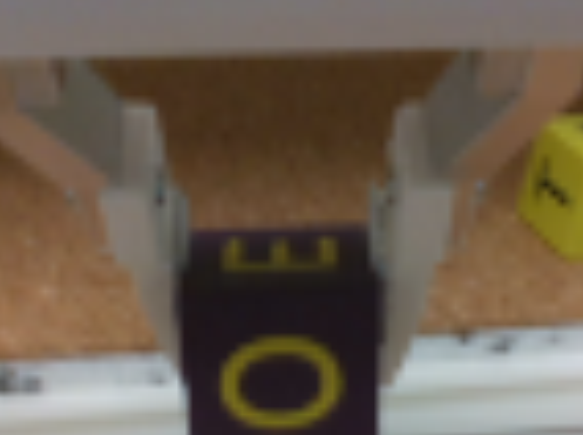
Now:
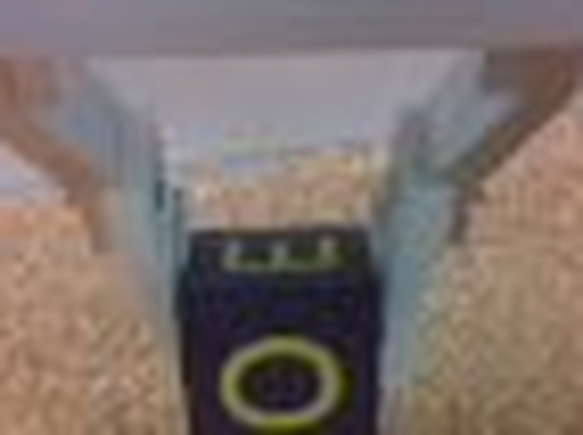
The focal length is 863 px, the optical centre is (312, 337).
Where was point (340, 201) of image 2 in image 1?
out of view
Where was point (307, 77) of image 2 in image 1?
out of view
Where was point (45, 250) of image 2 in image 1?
out of view
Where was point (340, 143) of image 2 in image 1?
out of view
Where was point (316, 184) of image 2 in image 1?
out of view
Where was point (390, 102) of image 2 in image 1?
out of view
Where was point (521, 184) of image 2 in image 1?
out of view
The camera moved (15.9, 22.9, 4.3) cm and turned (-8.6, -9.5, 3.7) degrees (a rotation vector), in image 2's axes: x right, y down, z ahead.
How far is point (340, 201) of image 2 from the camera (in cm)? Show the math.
In image 1: out of view, so can't triangulate
Estimated depth ≈ 30.9 cm
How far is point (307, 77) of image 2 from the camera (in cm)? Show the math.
In image 1: out of view, so can't triangulate
Estimated depth ≈ 31.2 cm
